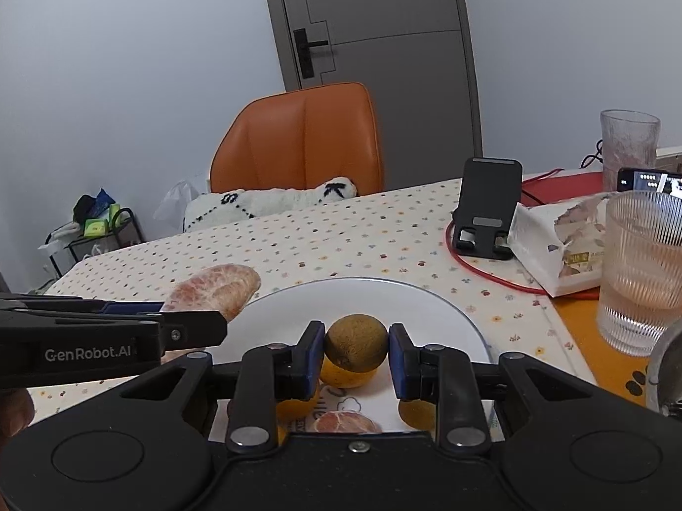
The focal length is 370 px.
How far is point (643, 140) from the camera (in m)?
0.30
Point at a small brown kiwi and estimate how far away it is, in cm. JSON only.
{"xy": [357, 343], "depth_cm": 12.4}
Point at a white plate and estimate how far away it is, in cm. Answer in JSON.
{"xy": [280, 316], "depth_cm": 28.4}
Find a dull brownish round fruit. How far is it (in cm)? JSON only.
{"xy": [418, 414], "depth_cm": 18.7}
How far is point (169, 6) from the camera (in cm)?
133.3
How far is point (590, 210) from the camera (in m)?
0.26
